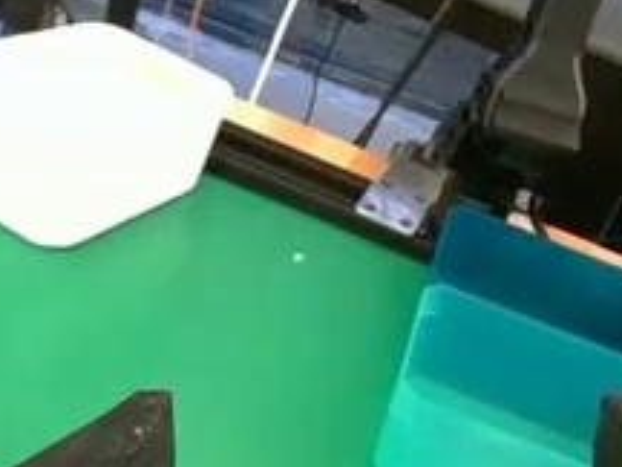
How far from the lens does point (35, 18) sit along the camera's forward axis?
294.5 centimetres

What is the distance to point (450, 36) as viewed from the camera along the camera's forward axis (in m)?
1.164

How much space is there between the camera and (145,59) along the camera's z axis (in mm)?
790

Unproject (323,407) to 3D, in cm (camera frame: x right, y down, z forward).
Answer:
(0.8, 11.0, 58.4)

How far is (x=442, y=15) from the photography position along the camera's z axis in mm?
1151

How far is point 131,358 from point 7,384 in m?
0.081

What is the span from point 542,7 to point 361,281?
9.52 inches

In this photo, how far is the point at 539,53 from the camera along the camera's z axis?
0.674 metres

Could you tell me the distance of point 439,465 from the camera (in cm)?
51.8

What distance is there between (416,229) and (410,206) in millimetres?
36

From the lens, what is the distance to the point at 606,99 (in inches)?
42.60

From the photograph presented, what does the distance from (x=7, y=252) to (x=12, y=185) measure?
4.6cm

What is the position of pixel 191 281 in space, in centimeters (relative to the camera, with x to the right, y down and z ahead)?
(-8.6, 3.4, 66.1)

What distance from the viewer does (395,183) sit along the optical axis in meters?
0.867

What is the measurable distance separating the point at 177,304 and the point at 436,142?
16.41 inches

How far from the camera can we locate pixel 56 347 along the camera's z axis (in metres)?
0.551

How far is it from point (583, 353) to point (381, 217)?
24.7cm

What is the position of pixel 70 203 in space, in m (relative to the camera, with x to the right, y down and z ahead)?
(-0.161, -0.020, 0.621)
